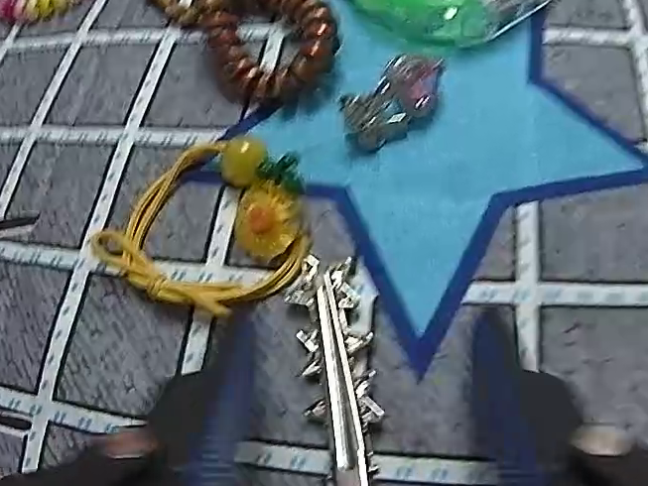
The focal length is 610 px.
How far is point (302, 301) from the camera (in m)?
0.15
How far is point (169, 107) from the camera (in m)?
0.18
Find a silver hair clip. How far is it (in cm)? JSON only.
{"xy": [343, 380], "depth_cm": 12.9}
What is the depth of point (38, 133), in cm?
18.5
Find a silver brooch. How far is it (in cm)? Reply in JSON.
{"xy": [393, 102], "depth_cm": 16.5}
